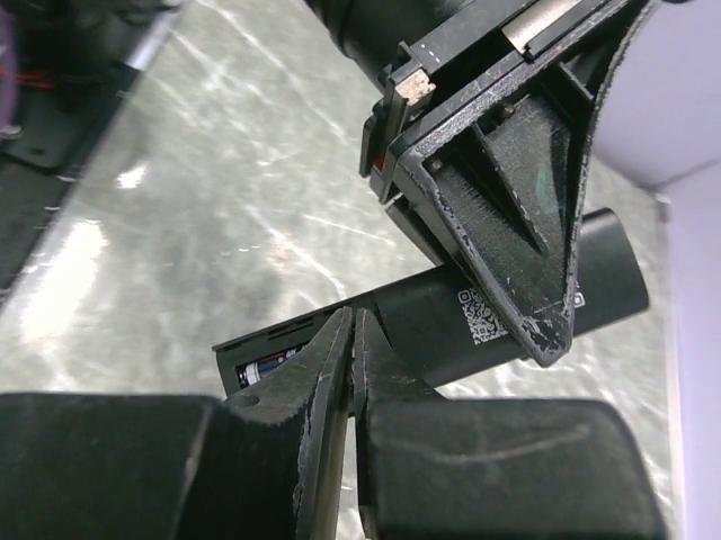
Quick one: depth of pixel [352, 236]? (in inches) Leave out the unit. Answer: 16.7
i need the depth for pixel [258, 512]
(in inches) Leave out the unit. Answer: 2.1
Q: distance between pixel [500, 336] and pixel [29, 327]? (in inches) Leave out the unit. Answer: 12.0
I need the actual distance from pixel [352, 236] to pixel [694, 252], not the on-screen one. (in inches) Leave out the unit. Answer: 22.1
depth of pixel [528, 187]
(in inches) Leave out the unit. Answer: 5.6
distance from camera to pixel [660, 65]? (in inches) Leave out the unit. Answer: 21.8
